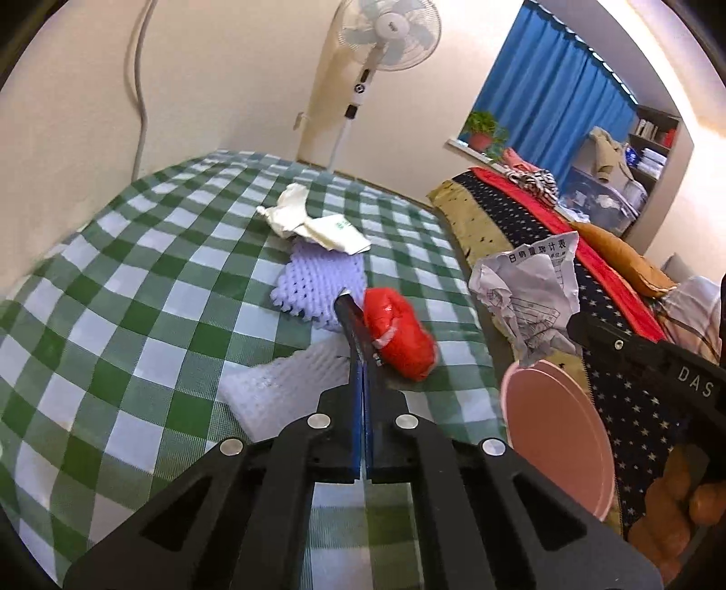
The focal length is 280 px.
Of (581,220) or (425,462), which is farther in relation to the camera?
(581,220)

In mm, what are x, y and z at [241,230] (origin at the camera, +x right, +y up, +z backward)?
(-133, 72, -281)

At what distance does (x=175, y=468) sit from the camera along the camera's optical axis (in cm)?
10.5

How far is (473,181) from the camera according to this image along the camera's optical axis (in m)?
0.920

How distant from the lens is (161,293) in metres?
0.177

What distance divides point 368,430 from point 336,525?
0.093 metres

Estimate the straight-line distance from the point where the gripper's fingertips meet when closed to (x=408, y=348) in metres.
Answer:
0.076

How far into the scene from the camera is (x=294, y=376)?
0.170 m

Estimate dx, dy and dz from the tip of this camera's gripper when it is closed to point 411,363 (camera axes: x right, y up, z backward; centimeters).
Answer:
(3.6, -1.4, -6.8)

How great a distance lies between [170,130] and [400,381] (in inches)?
17.57

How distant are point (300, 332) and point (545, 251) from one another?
7.57 inches

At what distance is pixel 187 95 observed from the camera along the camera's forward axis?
273 millimetres

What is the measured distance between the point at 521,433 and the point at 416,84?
1.510 meters

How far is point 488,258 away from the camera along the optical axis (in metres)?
0.195

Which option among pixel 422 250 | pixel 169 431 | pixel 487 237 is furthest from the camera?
pixel 487 237

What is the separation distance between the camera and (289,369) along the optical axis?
173mm

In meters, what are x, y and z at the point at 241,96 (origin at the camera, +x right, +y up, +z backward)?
(-0.264, 0.435, -0.450)

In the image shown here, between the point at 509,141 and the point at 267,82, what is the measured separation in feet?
6.630

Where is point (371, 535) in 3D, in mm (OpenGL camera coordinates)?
(5, -134, -114)

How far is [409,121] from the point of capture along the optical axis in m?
1.254

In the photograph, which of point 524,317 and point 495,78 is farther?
point 495,78

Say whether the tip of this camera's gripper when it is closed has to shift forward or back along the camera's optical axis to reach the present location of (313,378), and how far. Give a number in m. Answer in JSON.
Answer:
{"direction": "forward", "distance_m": 0.044}

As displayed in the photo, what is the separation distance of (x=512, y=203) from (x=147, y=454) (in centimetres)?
85.0

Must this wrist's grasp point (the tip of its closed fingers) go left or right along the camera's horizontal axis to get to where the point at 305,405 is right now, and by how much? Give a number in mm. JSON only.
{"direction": "left", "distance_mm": 35}

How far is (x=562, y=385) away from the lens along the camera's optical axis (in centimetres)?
32.4

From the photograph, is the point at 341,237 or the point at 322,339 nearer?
the point at 322,339

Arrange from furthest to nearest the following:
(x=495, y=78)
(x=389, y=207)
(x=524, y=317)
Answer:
(x=495, y=78) > (x=389, y=207) > (x=524, y=317)
